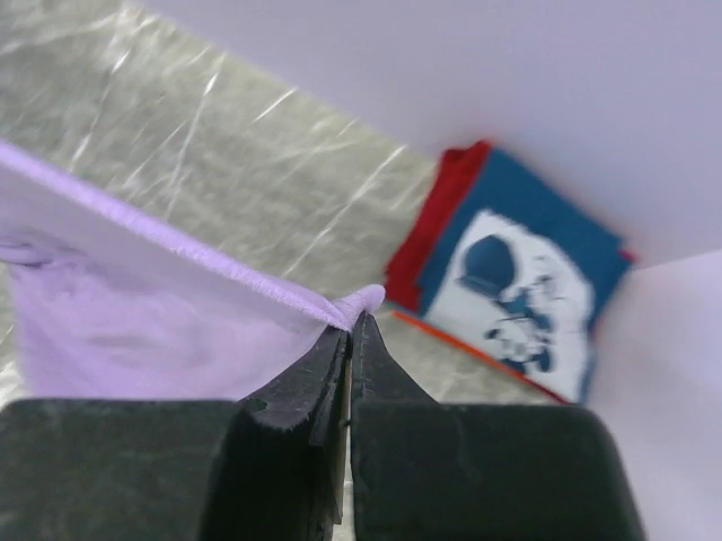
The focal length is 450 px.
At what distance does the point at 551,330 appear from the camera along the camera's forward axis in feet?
1.491

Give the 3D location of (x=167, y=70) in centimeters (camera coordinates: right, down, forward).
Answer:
(-23.5, -23.0, 50.9)

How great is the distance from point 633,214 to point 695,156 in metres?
0.117

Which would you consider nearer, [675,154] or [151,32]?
[675,154]

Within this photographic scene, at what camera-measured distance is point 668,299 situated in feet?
1.732

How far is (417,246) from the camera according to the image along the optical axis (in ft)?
1.611

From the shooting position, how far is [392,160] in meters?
0.553

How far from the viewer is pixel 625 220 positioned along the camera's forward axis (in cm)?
51.6

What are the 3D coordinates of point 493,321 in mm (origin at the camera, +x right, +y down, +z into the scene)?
(120, 52, 432)

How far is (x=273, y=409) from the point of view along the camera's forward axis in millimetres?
72

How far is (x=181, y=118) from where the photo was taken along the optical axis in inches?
19.79

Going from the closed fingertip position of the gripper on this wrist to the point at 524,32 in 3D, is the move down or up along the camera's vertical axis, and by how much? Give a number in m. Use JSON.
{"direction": "up", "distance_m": 0.209}

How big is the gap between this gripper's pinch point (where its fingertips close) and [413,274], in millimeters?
333

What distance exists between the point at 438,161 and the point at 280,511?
0.545 m

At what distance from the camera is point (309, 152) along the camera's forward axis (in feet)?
1.739

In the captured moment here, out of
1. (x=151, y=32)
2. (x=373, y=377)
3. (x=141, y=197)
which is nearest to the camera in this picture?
(x=373, y=377)

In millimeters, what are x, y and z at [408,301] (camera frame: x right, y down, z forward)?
(41, 35, 472)

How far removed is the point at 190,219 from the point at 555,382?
42.0 centimetres

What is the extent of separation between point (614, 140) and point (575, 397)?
0.839 ft

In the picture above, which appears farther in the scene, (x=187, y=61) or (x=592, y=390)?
(x=592, y=390)

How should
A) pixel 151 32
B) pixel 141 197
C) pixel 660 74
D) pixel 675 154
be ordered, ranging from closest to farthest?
pixel 660 74
pixel 675 154
pixel 141 197
pixel 151 32

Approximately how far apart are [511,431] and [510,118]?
18.43 inches

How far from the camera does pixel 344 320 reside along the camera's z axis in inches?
5.36

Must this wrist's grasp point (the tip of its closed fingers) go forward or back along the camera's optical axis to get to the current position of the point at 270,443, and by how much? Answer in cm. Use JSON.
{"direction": "back", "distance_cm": 10.6}

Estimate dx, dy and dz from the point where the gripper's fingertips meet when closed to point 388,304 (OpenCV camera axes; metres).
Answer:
(0.027, 0.024, 0.366)

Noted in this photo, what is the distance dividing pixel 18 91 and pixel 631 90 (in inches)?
23.68

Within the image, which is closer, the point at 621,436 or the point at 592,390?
the point at 621,436
